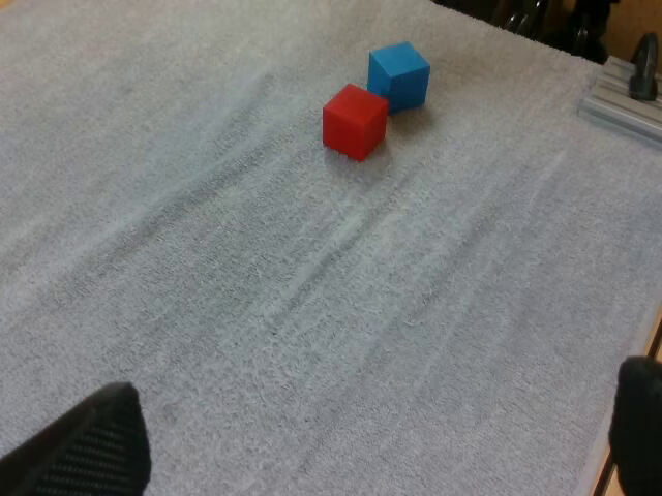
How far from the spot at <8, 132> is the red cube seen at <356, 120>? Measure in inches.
11.5in

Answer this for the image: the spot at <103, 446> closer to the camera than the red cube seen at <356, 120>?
Yes

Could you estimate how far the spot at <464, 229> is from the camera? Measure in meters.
0.481m

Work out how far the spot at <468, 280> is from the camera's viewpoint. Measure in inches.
17.8in

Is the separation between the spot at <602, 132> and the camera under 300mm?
No

